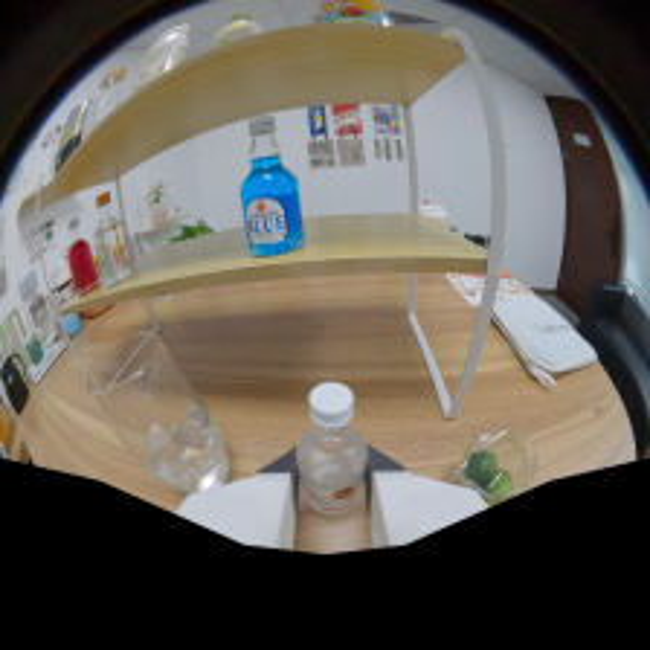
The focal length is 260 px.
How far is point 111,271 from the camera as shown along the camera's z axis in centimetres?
17.0

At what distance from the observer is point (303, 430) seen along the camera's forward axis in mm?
227

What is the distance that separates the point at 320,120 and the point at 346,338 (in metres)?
1.852

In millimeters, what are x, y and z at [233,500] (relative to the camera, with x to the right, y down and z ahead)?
(-32, 60, 68)

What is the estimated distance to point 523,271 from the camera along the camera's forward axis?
185.9 centimetres

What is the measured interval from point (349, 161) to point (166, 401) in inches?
76.19

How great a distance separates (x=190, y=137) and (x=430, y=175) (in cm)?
187.9

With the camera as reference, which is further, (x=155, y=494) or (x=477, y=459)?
(x=155, y=494)

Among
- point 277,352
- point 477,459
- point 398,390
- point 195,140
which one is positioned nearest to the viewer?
point 477,459

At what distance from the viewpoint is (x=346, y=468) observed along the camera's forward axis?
0.096 metres

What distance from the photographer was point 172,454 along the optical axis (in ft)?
0.395

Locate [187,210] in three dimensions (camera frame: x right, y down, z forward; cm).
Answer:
(-104.5, -88.4, 156.5)

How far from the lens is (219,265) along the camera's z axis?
15.9 centimetres

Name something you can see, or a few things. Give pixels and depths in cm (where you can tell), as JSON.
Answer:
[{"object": "white pouch", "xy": [544, 335]}, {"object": "red container", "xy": [82, 265]}, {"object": "two-tier shelf", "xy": [364, 245], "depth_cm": 16.5}, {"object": "small clear bottle", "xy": [332, 436]}, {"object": "tall clear glass", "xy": [152, 410]}, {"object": "dark door", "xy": [593, 161]}]

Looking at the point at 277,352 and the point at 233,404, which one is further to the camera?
the point at 277,352

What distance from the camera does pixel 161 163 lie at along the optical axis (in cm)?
113.1

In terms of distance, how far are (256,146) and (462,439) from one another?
0.946 feet

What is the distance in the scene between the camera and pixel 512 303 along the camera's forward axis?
1.148 feet
